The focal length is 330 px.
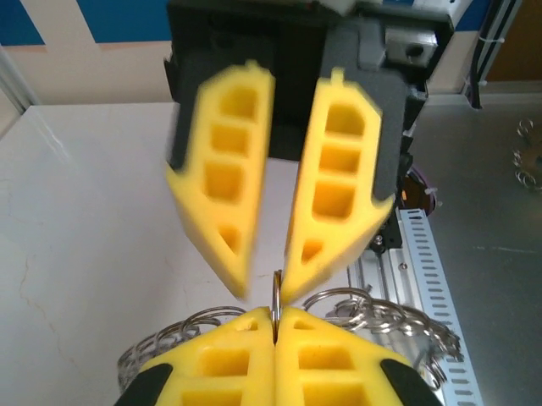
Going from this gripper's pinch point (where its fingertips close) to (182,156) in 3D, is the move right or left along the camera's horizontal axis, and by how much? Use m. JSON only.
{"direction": "left", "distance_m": 0.026}

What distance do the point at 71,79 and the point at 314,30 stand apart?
2.757ft

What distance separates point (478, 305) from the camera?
423 mm

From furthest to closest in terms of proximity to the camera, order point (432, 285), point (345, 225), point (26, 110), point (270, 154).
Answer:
1. point (26, 110)
2. point (432, 285)
3. point (270, 154)
4. point (345, 225)

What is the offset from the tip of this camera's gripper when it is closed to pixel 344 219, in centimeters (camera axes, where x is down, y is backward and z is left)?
(-3.0, -0.1, -1.9)

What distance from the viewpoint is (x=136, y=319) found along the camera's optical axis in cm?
43.7

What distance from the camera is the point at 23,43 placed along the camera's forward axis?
70.3 cm

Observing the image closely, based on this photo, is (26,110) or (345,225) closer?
(345,225)

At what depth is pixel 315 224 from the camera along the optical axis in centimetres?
8.8

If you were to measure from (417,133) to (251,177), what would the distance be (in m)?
0.634

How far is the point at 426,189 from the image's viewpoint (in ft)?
1.776

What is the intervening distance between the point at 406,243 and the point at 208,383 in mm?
477

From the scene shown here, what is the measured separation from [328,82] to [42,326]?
1.670 ft

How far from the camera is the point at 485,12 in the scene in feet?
1.979

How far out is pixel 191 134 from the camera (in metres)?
0.094

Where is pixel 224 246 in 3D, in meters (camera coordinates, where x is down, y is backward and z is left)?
(0.012, -0.087, 0.012)

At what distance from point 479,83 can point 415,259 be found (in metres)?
0.452

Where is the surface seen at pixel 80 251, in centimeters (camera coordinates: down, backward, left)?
(7.6, -51.1, 29.5)

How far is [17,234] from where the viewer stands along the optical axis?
0.539m

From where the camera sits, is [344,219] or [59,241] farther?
[59,241]

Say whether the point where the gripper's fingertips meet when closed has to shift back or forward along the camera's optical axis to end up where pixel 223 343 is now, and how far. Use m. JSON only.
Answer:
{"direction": "back", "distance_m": 0.022}

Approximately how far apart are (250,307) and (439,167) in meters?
0.405

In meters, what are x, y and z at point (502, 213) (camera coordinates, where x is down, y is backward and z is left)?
(0.017, -0.510, -0.357)

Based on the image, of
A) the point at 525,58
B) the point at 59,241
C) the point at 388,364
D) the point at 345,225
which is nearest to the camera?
the point at 388,364

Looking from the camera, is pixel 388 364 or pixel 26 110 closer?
pixel 388 364

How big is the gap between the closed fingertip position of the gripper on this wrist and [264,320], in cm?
1.3

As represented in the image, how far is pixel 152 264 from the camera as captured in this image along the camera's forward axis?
489 millimetres
